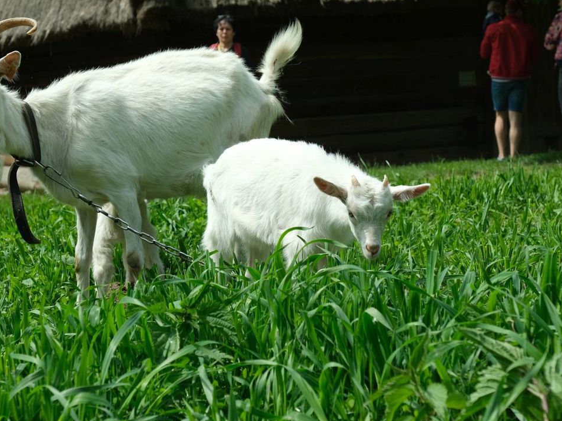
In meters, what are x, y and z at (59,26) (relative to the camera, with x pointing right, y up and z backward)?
(-2.93, 2.44, -12.01)

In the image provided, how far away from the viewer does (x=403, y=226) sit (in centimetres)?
574

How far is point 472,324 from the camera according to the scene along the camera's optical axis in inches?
112

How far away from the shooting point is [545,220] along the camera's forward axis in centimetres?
581

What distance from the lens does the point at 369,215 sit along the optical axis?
418 cm

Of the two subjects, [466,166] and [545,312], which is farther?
[466,166]

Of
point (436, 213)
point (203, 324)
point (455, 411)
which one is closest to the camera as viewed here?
point (455, 411)

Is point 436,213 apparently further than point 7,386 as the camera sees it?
Yes

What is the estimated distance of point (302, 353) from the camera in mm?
2989

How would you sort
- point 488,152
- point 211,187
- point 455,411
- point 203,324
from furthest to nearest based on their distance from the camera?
point 488,152 → point 211,187 → point 203,324 → point 455,411

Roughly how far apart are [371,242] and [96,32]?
9155 mm

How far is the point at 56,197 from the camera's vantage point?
5.59 metres

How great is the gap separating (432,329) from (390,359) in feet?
1.33

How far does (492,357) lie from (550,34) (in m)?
9.67

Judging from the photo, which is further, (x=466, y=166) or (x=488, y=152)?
(x=488, y=152)

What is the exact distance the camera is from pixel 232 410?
2583 millimetres

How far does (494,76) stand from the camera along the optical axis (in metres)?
11.8

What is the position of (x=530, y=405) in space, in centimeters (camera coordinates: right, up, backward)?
(69, -54, -248)

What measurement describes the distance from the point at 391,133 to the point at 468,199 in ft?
24.3

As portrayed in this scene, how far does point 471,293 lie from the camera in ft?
11.4

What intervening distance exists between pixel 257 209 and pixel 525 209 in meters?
2.43

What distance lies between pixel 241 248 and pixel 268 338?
2057 millimetres

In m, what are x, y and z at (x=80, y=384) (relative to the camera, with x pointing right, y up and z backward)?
(-0.63, -0.55, -2.87)
